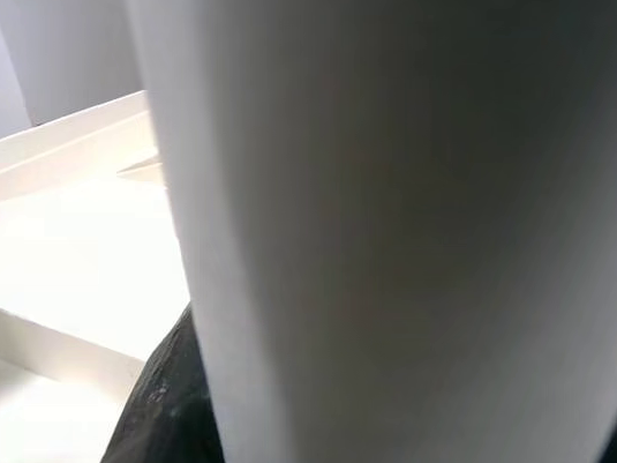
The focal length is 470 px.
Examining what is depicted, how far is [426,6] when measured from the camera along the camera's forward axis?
0.134 feet

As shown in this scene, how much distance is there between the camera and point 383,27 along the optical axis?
1.65 inches

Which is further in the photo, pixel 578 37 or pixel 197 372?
pixel 197 372

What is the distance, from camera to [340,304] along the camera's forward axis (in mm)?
55

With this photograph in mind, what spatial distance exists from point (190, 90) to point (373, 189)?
25mm

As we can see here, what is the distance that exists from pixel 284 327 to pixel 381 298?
0.043 feet

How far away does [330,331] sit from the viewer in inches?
2.24

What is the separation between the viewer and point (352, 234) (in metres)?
0.051

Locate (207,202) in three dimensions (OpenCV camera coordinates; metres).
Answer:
(-0.013, -0.004, 0.059)

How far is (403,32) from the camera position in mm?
42

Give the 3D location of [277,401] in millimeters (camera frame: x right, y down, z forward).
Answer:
(-4, 23, 64)

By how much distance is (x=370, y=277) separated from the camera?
2.07 inches

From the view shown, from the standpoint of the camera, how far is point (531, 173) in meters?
0.047

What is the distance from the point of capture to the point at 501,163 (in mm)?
46

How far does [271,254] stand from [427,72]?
27 mm

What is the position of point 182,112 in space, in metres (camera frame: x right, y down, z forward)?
(-0.015, -0.015, 0.057)

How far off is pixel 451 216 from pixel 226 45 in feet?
0.099

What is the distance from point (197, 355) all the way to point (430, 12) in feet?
0.165
